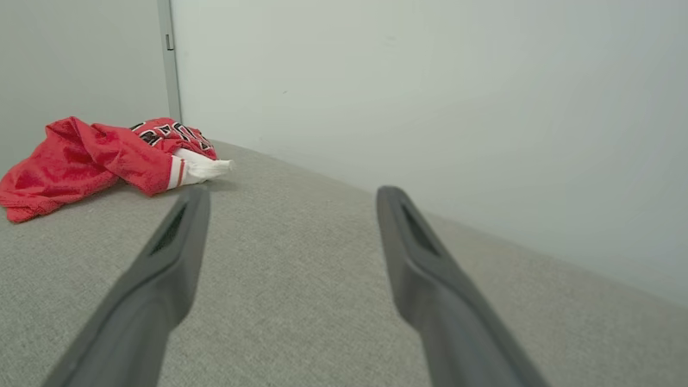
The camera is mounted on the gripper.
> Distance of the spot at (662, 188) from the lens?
The depth is 0.507 m.
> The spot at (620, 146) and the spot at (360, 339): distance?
Roughly 0.410 m in a straight line.
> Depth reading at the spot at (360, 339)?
It's 0.286 m away.
